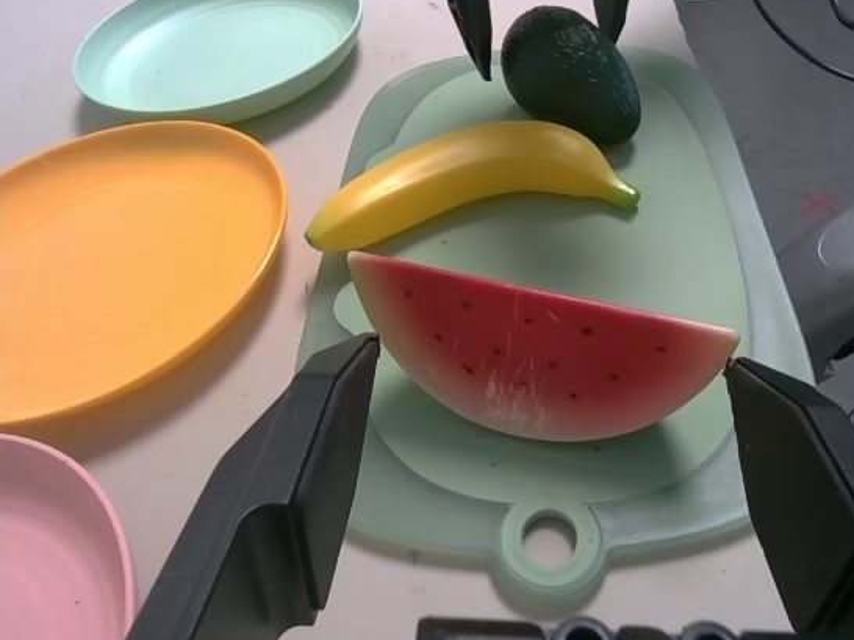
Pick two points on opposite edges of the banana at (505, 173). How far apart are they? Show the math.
Real size ≈ 12.5 cm
Edge pixels: (330, 199), (606, 159)
Apparent size = √((606 - 330)² + (199 - 159)²) = 279 px
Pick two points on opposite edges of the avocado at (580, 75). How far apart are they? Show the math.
Real size ≈ 7.4 cm
Edge pixels: (504, 43), (638, 99)
Apparent size = √((638 - 504)² + (99 - 43)²) = 145 px
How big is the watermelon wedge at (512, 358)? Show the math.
Real size ≈ 10.5 cm
Edge pixels: (377, 330), (694, 397)
Apparent size = √((694 - 377)² + (397 - 330)²) = 324 px
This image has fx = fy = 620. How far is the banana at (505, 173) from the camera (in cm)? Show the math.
Depth = focal length · real size / apparent size = 620 · 12.5 / 279 = 27.8 cm
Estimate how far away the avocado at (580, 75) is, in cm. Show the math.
Depth = focal length · real size / apparent size = 620 · 7.4 / 145 = 31.6 cm
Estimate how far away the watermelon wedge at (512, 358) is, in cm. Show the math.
Depth = focal length · real size / apparent size = 620 · 10.5 / 324 = 20.1 cm
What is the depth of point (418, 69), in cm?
37.8
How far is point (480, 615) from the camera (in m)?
0.194
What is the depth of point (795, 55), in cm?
163.5
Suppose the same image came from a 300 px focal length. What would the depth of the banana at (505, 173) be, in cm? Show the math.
Depth = focal length · real size / apparent size = 300 · 12.5 / 279 = 13.4 cm
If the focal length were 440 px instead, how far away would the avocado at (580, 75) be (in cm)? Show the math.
Depth = focal length · real size / apparent size = 440 · 7.4 / 145 = 22.5 cm
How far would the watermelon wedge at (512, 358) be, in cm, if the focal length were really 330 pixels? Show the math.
Depth = focal length · real size / apparent size = 330 · 10.5 / 324 = 10.7 cm
